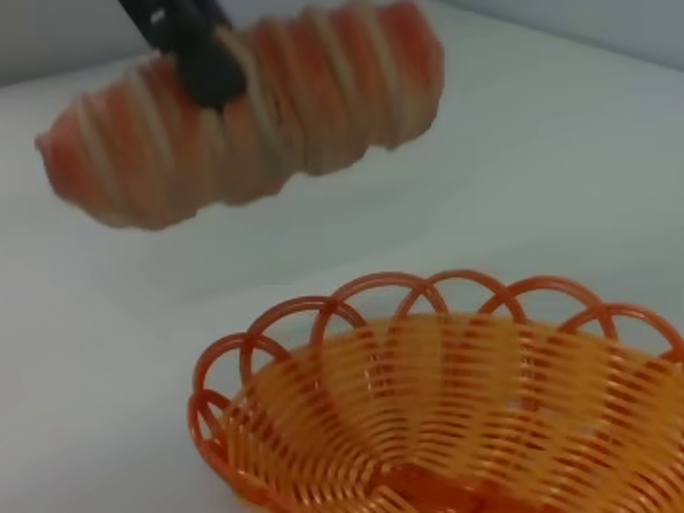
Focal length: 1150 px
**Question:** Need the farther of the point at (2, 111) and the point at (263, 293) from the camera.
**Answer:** point at (2, 111)

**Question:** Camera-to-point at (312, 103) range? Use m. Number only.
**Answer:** 0.354

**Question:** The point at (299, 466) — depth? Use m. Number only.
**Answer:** 0.338

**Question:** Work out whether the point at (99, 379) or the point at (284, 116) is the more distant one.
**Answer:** point at (99, 379)

